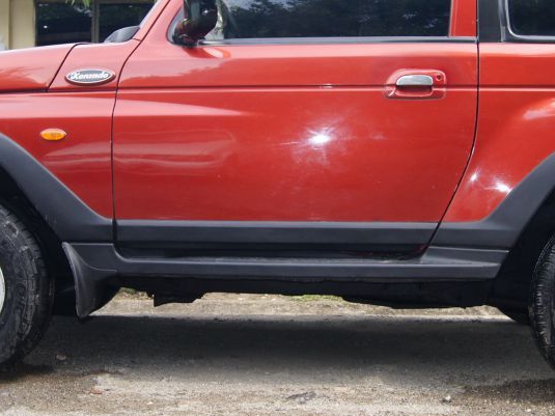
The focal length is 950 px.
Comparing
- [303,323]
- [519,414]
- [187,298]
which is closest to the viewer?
[519,414]

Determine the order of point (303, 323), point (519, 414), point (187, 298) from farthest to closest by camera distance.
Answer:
1. point (303, 323)
2. point (187, 298)
3. point (519, 414)

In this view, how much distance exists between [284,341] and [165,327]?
0.73m

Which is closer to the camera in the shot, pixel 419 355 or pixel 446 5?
pixel 446 5

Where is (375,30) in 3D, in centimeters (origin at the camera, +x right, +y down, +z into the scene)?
(38, -70, 371)

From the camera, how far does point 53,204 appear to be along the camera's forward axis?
374 centimetres

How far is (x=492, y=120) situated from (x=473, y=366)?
125 centimetres

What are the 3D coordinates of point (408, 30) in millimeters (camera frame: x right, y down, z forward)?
(512, -695, 3702)

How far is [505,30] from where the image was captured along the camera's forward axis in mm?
3641

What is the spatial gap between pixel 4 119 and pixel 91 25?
8088mm

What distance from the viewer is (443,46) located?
143 inches

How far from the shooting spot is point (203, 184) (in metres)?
3.70

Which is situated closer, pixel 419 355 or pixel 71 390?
pixel 71 390

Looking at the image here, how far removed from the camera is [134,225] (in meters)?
3.76

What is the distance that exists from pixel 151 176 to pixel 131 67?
442 millimetres

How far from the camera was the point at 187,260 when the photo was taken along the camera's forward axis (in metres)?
3.78

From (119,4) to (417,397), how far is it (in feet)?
28.3

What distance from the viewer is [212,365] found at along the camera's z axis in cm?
425

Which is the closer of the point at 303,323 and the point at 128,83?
the point at 128,83

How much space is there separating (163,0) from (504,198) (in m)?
1.58

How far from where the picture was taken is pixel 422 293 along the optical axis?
3.79m

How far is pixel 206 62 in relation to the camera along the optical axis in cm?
371

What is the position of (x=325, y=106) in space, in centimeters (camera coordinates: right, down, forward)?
(18, -39, 364)
